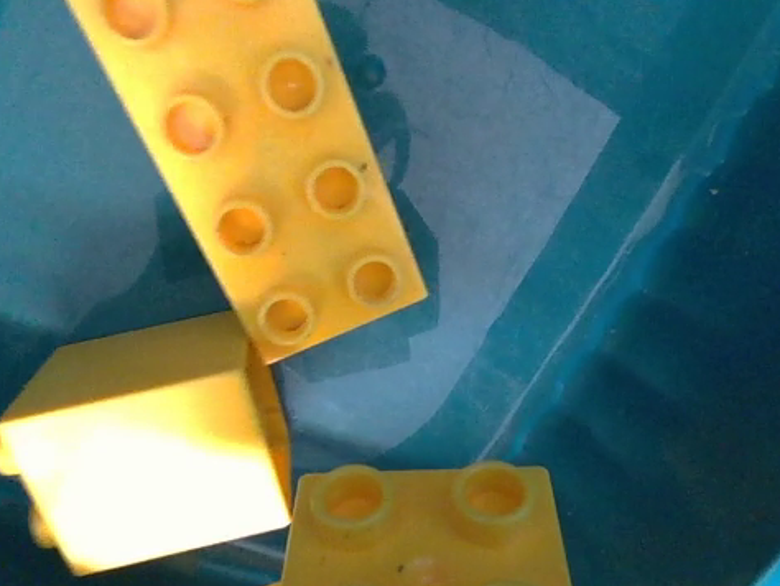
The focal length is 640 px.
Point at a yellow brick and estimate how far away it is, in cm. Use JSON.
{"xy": [231, 86], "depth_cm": 9.3}
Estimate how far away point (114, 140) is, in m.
0.112
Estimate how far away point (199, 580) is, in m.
0.143
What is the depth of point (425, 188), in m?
0.127
